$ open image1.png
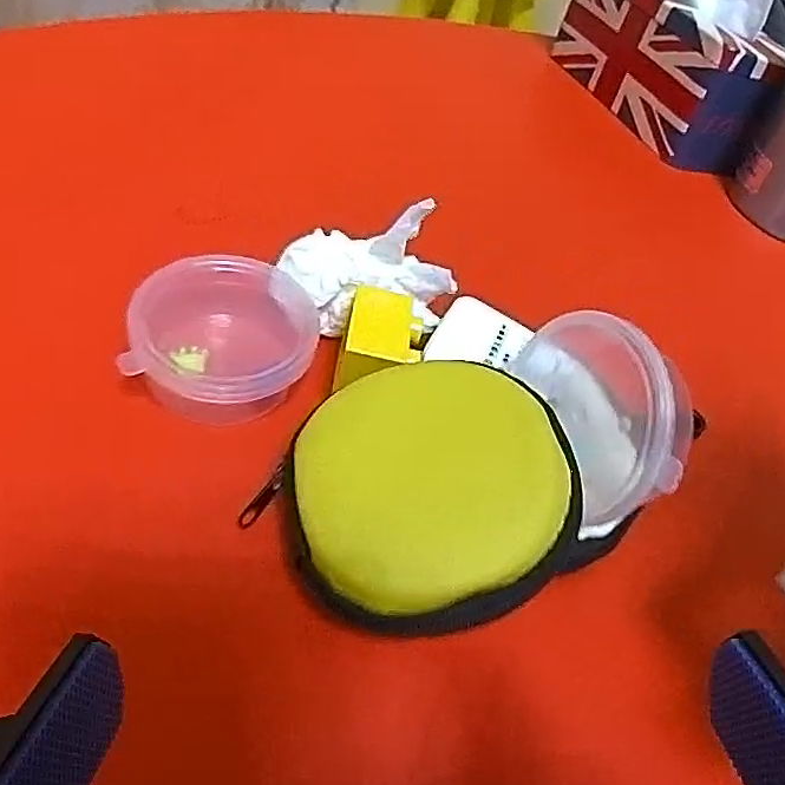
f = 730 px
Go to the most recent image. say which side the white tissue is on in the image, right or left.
right

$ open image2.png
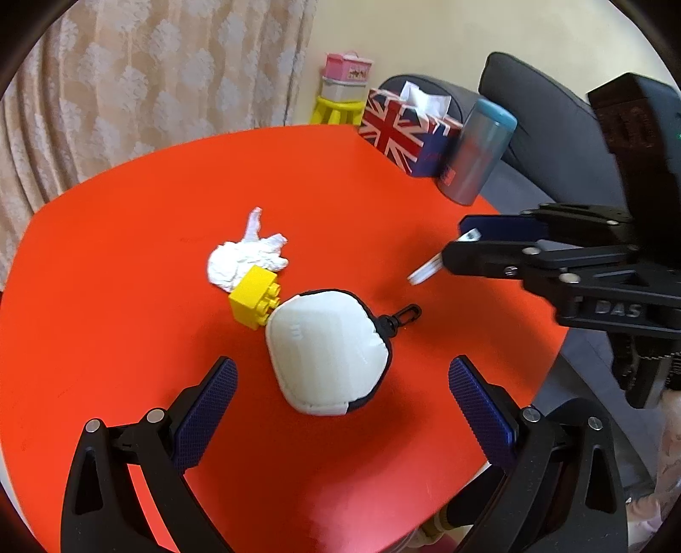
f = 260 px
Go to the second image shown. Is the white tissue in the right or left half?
left

